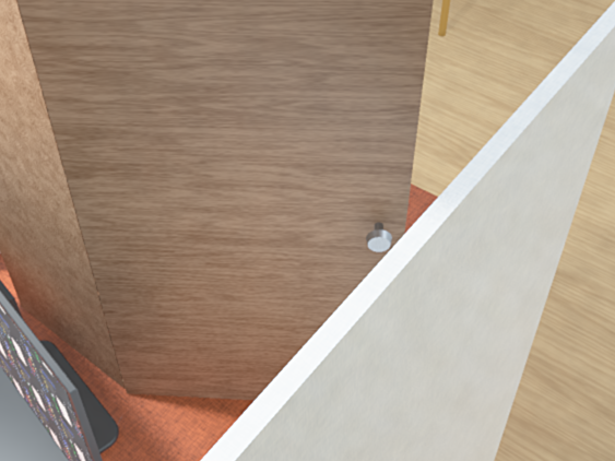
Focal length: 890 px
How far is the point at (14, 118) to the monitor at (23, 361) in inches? Approx. 10.6 inches.
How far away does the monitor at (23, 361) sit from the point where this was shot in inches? Approx. 38.4 inches.
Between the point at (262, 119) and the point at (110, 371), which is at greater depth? The point at (110, 371).
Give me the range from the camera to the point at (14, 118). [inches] Approx. 37.3 inches.
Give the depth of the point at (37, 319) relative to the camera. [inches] Approx. 53.3 inches.
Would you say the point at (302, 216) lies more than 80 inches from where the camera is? No.
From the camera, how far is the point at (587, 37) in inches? Approx. 40.3 inches.
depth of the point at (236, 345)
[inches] Approx. 45.7 inches.
